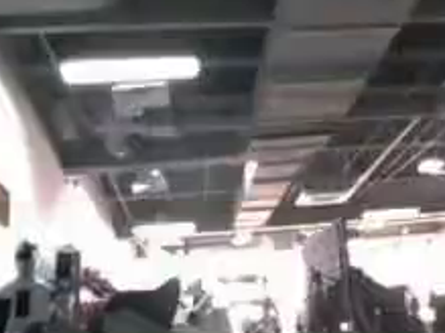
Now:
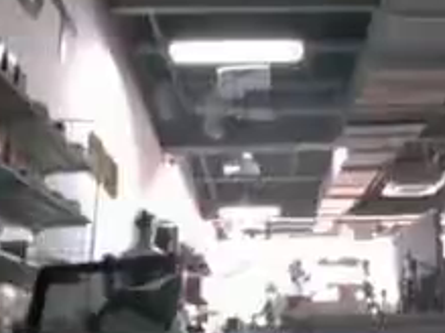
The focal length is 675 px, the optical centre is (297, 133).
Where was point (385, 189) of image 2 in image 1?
[298, 199]
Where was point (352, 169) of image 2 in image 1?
[264, 181]
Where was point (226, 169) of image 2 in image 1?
[134, 187]
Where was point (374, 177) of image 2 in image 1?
[287, 188]
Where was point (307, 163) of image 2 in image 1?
[219, 177]
